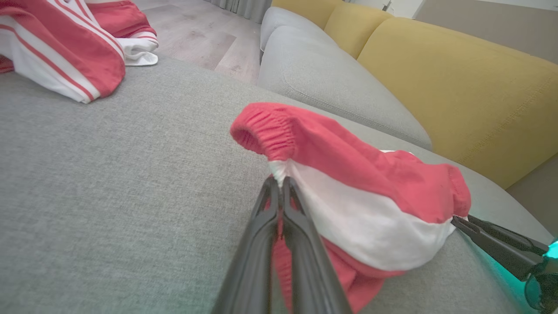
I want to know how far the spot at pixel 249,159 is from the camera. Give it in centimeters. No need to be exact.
19
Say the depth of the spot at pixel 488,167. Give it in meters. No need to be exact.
0.64
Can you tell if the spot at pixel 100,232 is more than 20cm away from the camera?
no
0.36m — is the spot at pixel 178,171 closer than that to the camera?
yes
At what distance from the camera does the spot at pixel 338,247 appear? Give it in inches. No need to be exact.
4
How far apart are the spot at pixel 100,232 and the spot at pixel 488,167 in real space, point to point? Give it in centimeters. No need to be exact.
92
